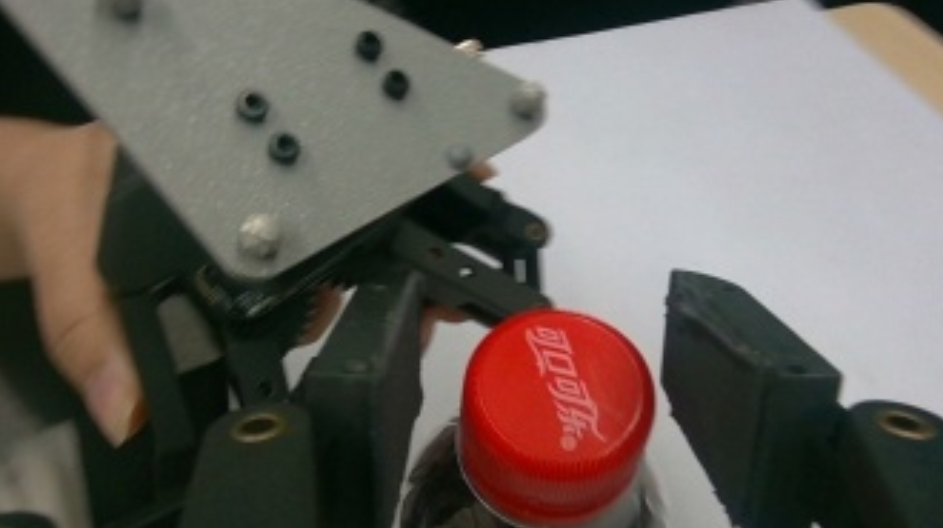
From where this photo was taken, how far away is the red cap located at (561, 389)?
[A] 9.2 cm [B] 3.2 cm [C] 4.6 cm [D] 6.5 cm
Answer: [A] 9.2 cm
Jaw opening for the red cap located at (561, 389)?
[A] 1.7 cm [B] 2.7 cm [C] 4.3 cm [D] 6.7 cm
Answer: [B] 2.7 cm
